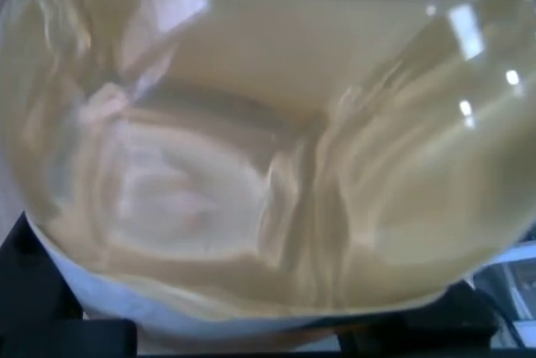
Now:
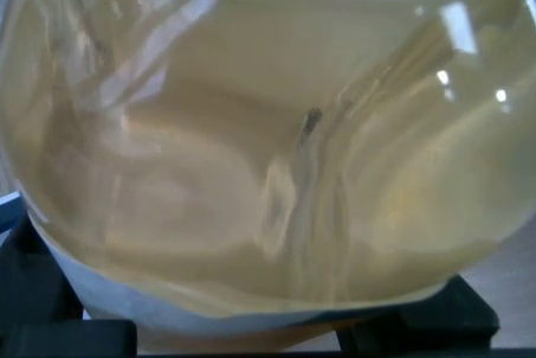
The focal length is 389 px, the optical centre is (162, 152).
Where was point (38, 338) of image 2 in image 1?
on the gripper
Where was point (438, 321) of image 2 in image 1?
on the gripper
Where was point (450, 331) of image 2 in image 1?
on the gripper
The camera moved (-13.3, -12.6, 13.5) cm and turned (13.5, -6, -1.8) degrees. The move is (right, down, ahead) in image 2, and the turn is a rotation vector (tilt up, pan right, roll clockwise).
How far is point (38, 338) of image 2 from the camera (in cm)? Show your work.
Match in image 1: it moves with the camera, so can't triangulate
Depth by eye ≈ 6.5 cm
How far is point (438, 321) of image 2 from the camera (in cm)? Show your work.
Match in image 1: it moves with the camera, so can't triangulate
Depth by eye ≈ 6.7 cm
